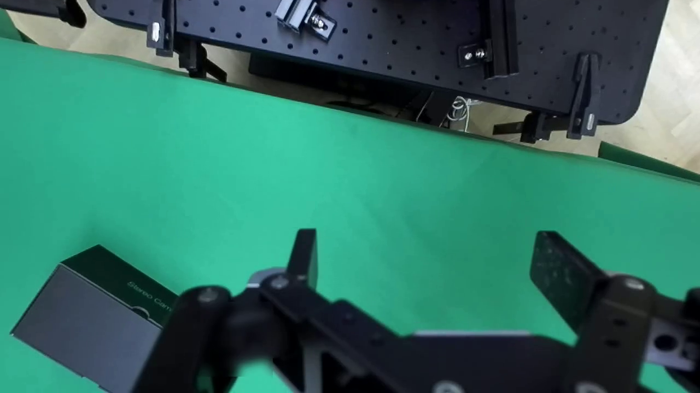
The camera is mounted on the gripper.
the spot at pixel <204, 279> camera range - 0.509 m
the spot at pixel <191, 292> depth value - 0.107 m
the spot at pixel <127, 44> vs the spot at pixel <486, 175> depth delta - 0.501 m
